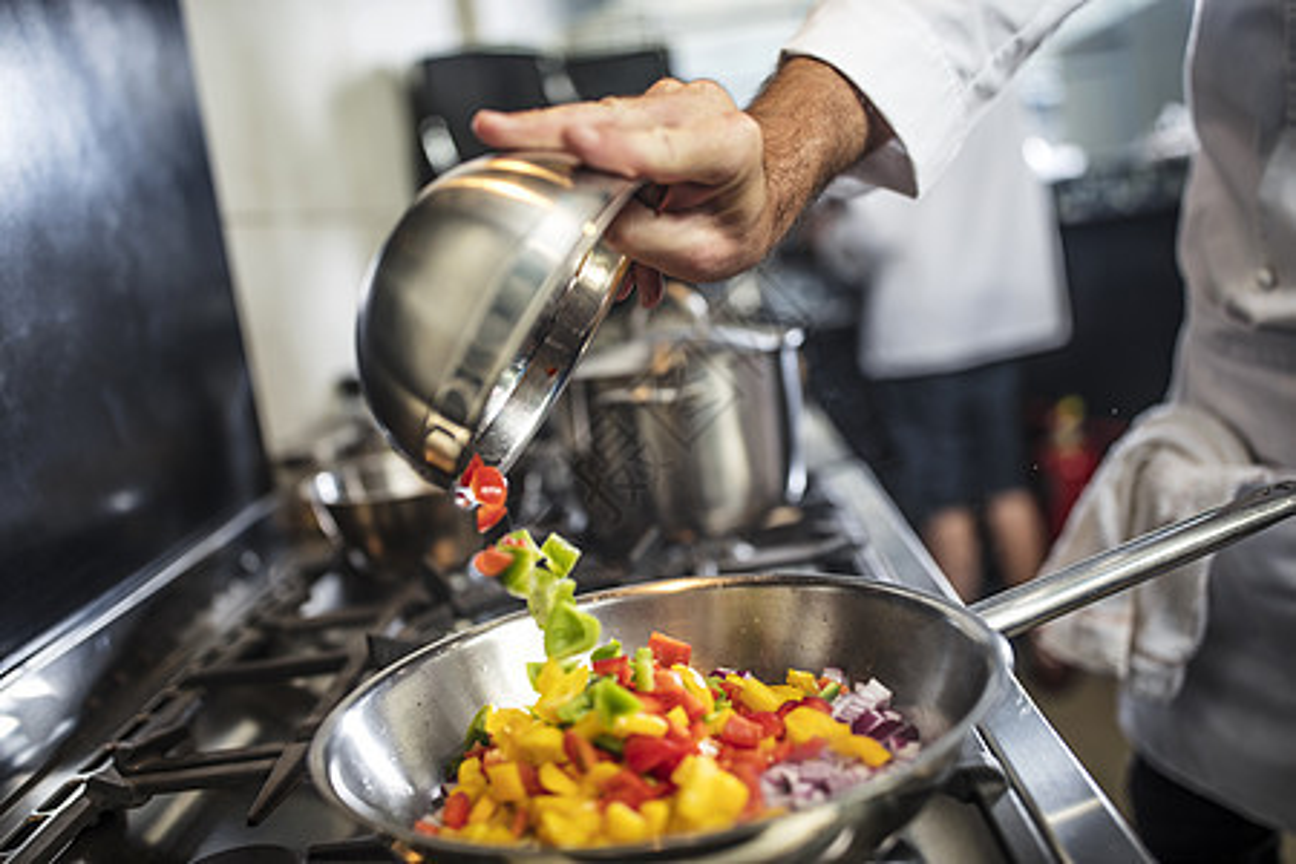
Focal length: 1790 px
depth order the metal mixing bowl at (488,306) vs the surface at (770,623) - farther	surface at (770,623)
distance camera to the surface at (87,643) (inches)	53.3
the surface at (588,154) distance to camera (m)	0.972
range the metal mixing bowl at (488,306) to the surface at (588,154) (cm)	11.3
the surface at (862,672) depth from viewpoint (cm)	111.7
